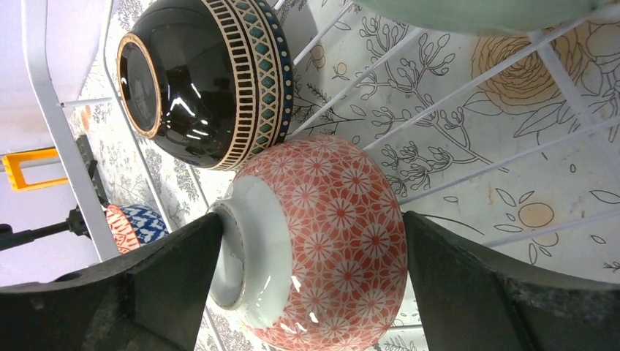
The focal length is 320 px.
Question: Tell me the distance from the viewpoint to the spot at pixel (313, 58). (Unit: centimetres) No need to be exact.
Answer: It's about 19cm away.

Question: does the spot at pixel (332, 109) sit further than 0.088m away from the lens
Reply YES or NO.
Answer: YES

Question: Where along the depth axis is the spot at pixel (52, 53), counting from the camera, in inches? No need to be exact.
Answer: Its depth is about 16in.

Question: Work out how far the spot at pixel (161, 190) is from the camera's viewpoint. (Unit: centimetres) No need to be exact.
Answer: The camera is 40cm from the spot at pixel (161, 190).

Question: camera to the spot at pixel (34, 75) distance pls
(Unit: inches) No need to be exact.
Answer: Roughly 8in.

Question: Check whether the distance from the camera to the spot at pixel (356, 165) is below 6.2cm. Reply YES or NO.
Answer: NO

